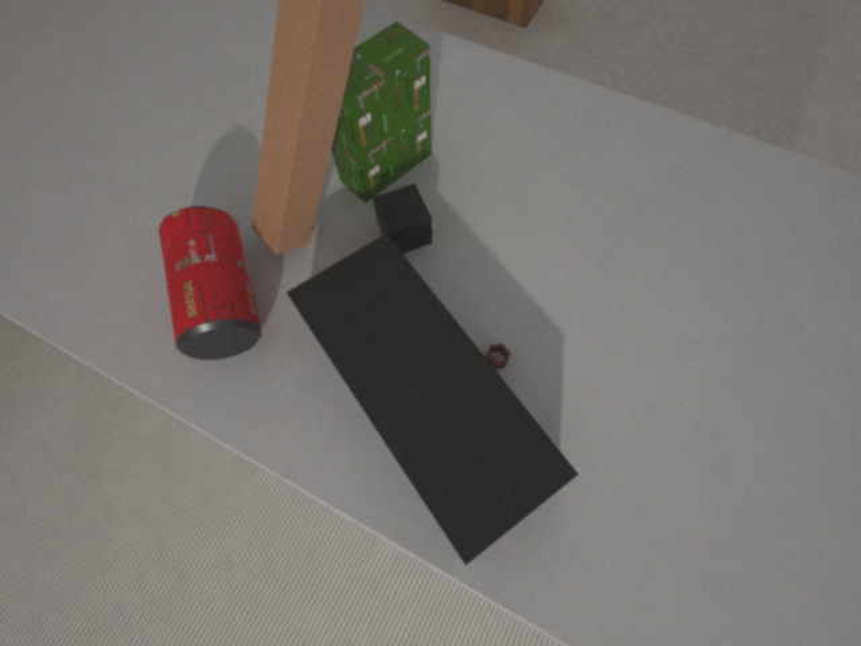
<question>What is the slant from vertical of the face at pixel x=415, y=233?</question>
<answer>approximately 0 degrees</answer>
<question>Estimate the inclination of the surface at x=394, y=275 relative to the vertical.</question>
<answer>approximately 90 degrees</answer>
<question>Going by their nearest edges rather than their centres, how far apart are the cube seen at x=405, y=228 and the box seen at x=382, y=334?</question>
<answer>approximately 1cm</answer>
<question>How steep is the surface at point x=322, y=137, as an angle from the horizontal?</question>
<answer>approximately 90 degrees</answer>
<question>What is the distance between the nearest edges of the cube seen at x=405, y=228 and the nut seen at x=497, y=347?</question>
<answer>approximately 12cm</answer>
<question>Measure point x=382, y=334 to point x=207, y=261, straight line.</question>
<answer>approximately 16cm</answer>
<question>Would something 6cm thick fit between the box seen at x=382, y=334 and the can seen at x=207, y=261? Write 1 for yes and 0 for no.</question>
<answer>0</answer>
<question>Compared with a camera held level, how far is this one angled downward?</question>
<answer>approximately 67 degrees</answer>
